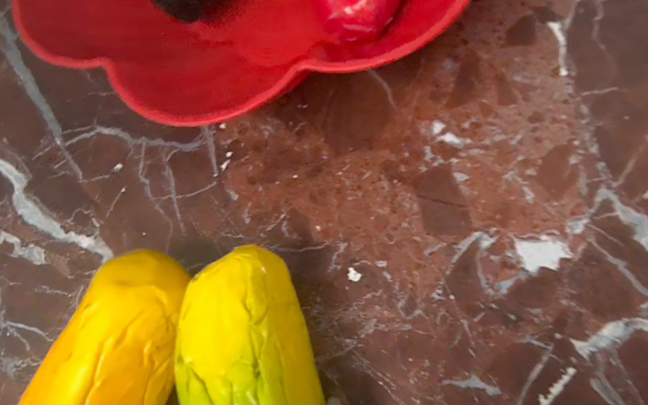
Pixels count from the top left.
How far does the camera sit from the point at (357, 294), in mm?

217

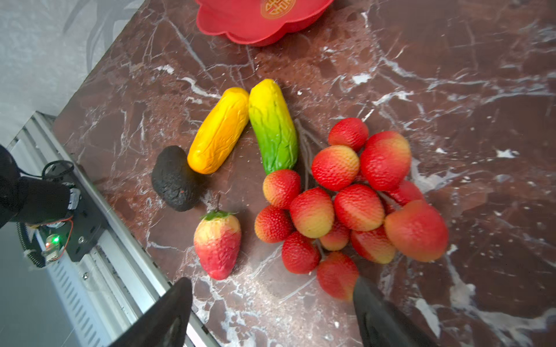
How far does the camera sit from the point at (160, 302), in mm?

76

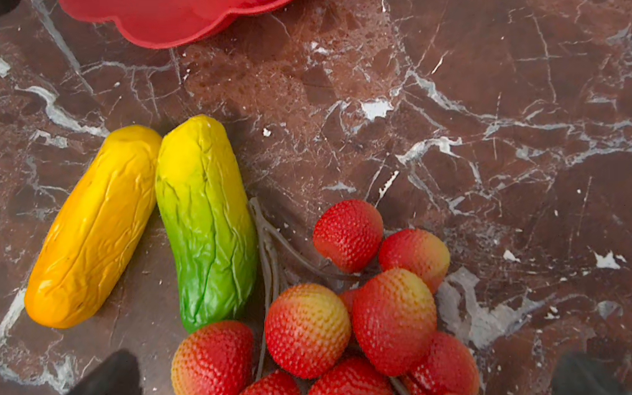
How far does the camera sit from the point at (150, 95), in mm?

330

